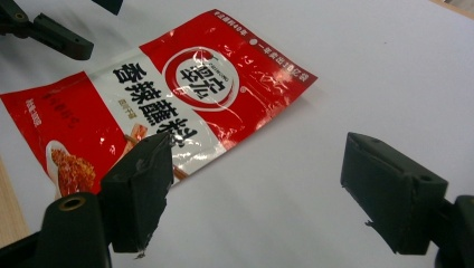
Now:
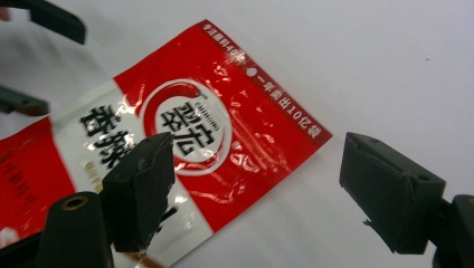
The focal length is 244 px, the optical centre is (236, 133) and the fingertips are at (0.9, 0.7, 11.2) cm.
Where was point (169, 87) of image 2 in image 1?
[187, 52]
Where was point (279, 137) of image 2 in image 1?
[276, 83]
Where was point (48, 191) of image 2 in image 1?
[89, 116]
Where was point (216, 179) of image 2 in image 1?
[226, 114]
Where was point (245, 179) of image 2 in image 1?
[250, 113]
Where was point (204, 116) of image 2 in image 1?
[216, 72]
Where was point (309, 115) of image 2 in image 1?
[299, 67]
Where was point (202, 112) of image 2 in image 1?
[215, 69]
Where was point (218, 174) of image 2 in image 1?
[228, 111]
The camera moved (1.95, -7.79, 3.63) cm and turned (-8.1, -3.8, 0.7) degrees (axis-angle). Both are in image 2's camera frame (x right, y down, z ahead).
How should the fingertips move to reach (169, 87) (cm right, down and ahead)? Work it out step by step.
In image 1: (187, 52)
Lens distortion: small
Corrected for the turn = (187, 52) rotated by (8.1, 3.8, -0.7) degrees = (200, 13)
Shift in y = 13 - 87 = -74 px
Pixels from centre = 13 - 133 = -120 px
Depth = (focal length * move down - pixels from centre * move ahead) / shift = (244 * (-7.79) - (-120) * 3.63) / (-74) = (-1900.76 - (-435.6)) / (-74) = -1465.16 / (-74) = 19.8 cm
Right of the camera = (x - centre x) * depth / focal length = (169 - 236) * 19.8 / 244 = -5.4 cm
Down from the camera = (y - centre y) * depth / focal length = (87 - 133) * 19.8 / 244 = -3.7 cm
Offset = (right, down, depth) - fingertips = (-5.4, -3.7, 19.8) - (0.9, 0.7, 11.2) = (-6.3, -4.4, 8.6) cm
Between the fingers? no
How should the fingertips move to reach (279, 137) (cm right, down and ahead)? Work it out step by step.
In image 1: (276, 83)
Lens distortion: small
Corrected for the turn = (276, 83) rotated by (8.1, 3.8, -0.7) degrees = (294, 44)
Shift in y = 44 - 137 = -93 px
Pixels from centre = 44 - 133 = -89 px
Depth = (focal length * move down - pixels from centre * move ahead) / shift = (244 * (-7.79) - (-89) * 3.63) / (-93) = (-1900.76 - (-323.07)) / (-93) = -1577.69 / (-93) = 17.0 cm
Right of the camera = (x - centre x) * depth / focal length = (279 - 236) * 17.0 / 244 = 3.0 cm
Down from the camera = (y - centre y) * depth / focal length = (137 - 133) * 17.0 / 244 = 0.3 cm
Offset = (right, down, depth) - fingertips = (3.0, 0.3, 17.0) - (0.9, 0.7, 11.2) = (2.1, -0.4, 5.8) cm
Between the fingers? no
